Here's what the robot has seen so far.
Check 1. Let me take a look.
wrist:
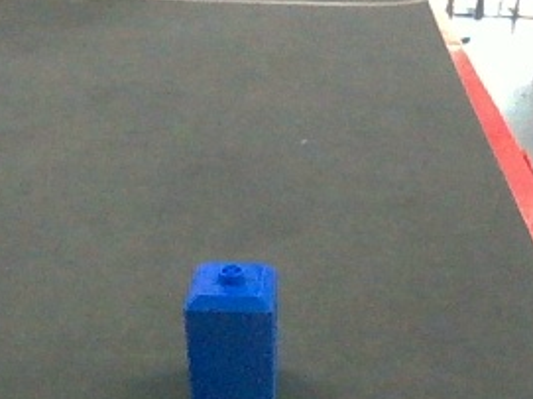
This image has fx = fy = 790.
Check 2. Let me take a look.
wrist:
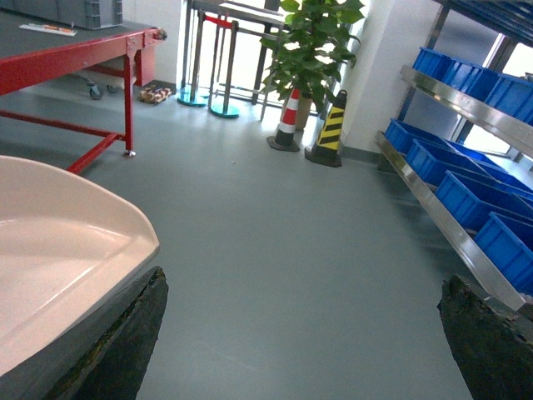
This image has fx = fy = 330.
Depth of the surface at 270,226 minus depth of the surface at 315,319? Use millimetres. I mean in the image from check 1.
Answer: 134 millimetres
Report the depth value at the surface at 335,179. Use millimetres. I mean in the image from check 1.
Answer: 739 millimetres
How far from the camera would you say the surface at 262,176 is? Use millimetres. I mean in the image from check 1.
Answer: 747 millimetres
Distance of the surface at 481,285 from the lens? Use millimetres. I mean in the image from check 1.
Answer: 556 millimetres
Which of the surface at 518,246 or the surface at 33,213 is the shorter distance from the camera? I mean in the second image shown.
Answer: The surface at 33,213
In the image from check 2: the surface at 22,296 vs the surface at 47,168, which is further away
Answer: The surface at 47,168
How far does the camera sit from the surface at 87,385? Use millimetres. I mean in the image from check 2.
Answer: 63 millimetres
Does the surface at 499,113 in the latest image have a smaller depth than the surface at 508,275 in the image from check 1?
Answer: No
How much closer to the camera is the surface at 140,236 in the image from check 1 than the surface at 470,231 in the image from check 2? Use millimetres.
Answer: 1035 millimetres
